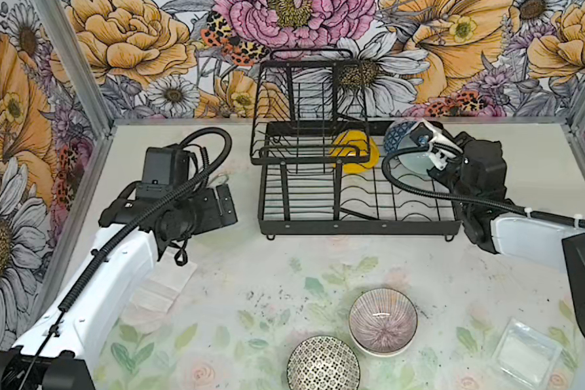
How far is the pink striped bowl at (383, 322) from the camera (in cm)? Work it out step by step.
Real size ≈ 11.6 cm
Opposite edges: (358, 346), (408, 297)
Size in the image = √((408 - 358)² + (346 - 297)²) = 70 px
Focal length ≈ 500 px
Depth = focal length × real size / size in the image = 500 × 11.6 / 70 = 82.9 cm
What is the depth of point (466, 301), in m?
0.943
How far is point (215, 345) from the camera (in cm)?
89.2
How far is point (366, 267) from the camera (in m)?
0.986
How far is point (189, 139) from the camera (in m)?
0.764
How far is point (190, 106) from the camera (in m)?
1.250
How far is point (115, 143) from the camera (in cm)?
119.9
